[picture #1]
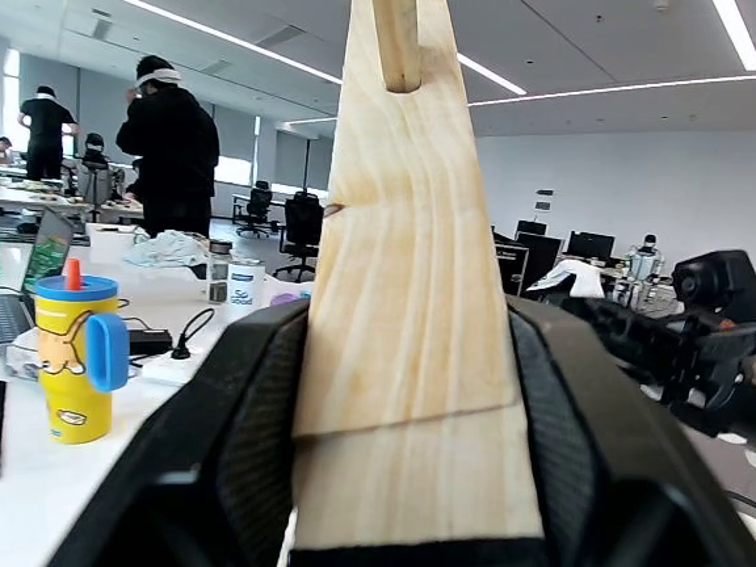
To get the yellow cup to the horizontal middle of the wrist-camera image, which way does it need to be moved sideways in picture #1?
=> right
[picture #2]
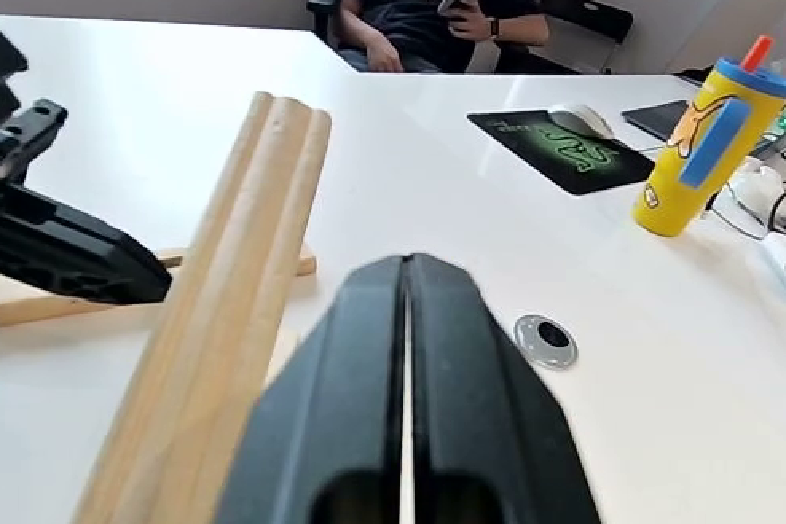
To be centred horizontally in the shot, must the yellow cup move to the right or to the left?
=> left
